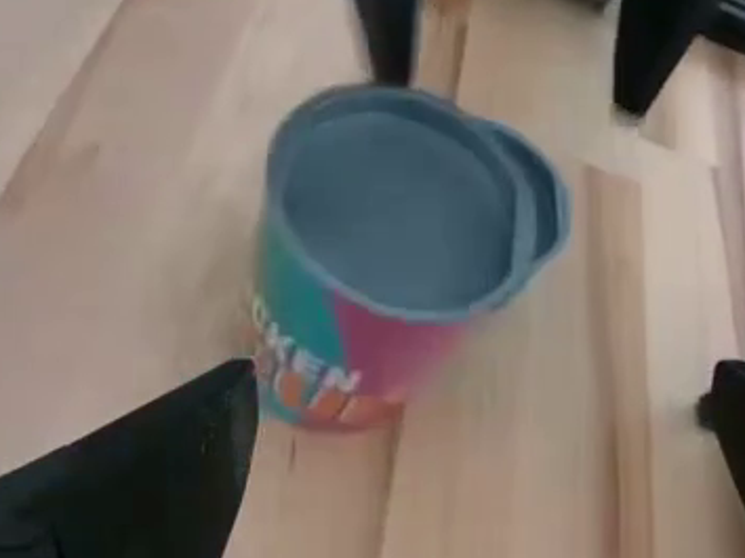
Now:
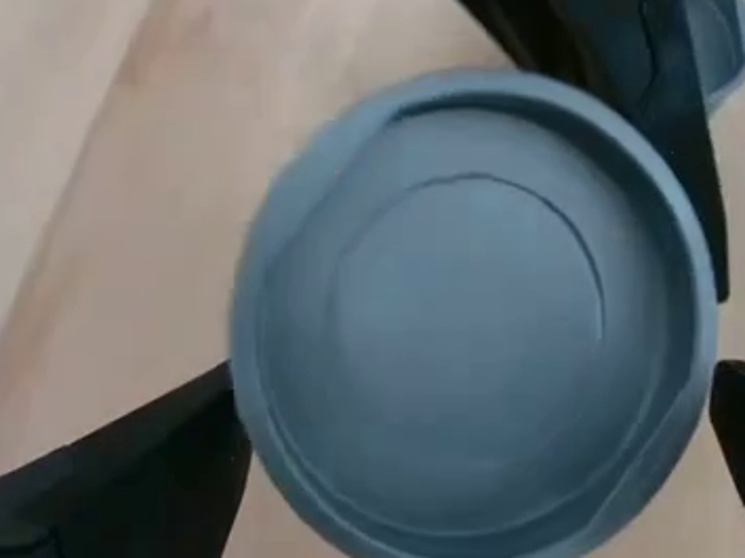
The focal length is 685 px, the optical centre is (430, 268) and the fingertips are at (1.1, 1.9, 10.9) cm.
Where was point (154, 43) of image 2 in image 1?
[42, 167]
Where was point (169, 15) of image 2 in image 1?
[60, 140]
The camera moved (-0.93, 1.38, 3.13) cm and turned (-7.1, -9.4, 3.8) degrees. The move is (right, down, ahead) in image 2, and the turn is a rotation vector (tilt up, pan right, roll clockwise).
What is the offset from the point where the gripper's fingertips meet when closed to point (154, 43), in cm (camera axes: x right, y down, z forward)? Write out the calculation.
Same point in image 1: (42, 167)
Lens distortion: small
With the camera's turn undone = (42, 167) rotated by (7.1, 9.4, -3.8) degrees = (164, 111)
Disparity in y = 111 − 43 = 68 px
Pixels from centre = 111 − 268 = -157 px
Depth = (focal length × move down − pixels from centre × move ahead) ÷ disparity = (685 × 1.38 − (-157) × 3.13) ÷ 68 = (945.3 − (-491.41)) ÷ 68 = 1436.71 ÷ 68 = 21.1 cm
Right of the camera = (x − centre x) × depth ÷ focal length = (154 − 430) × 21.1 ÷ 685 = -8.5 cm
Down from the camera = (y − centre y) × depth ÷ focal length = (43 − 268) × 21.1 ÷ 685 = -6.9 cm
From the fingertips = (right, down, depth) − fingertips = (-8.5, -6.9, 21.1) − (1.1, 1.9, 10.9) = (-9.6, -8.8, 10.2) cm
Is that point where the fingertips would close? no
